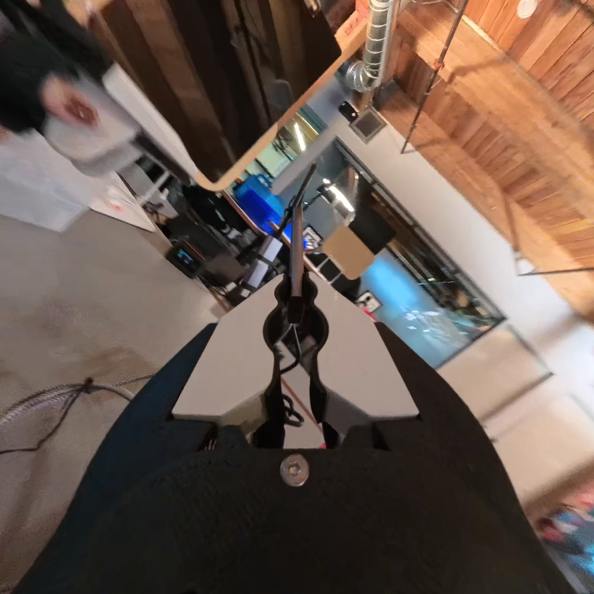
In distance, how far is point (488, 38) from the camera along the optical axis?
90.86 inches

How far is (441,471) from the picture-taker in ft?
0.17

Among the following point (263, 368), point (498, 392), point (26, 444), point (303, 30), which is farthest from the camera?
point (498, 392)

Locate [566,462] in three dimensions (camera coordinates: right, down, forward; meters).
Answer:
(3.739, 2.294, 3.464)

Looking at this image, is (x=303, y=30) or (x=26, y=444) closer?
(x=26, y=444)

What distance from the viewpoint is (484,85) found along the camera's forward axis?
234.2 cm

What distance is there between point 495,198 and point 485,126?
0.93m

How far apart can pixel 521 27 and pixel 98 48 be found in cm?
347.4

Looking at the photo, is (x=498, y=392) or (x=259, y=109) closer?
(x=259, y=109)

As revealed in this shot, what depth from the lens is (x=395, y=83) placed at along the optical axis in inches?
140.55

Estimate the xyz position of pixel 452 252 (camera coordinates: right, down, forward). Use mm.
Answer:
(2266, -646, 3626)

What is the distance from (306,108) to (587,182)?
11.718ft

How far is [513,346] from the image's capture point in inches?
139.71

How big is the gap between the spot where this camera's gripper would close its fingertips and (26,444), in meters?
0.22

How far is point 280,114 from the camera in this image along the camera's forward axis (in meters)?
0.55

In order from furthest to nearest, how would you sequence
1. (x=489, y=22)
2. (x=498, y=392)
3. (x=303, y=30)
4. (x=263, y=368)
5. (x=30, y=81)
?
(x=498, y=392) → (x=489, y=22) → (x=303, y=30) → (x=30, y=81) → (x=263, y=368)

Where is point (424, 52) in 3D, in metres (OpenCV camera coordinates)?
(1.263, -2.421, 2.467)

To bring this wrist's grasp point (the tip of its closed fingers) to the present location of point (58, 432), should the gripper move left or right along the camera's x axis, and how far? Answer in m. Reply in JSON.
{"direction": "left", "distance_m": 0.179}

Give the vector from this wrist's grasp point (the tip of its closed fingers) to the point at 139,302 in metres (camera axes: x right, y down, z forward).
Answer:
(-0.226, 0.021, 0.206)

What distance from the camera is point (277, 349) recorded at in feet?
1.95

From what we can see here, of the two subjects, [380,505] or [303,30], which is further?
[303,30]

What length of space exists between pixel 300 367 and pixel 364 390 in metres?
0.65

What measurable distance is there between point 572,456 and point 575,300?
217.8 centimetres

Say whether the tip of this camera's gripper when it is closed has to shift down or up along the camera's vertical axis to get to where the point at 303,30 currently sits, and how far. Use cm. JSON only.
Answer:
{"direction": "up", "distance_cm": 55.4}

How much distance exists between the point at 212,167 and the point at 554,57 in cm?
320.1

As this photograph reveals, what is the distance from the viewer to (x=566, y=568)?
2.86 m

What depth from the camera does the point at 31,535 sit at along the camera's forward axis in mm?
146
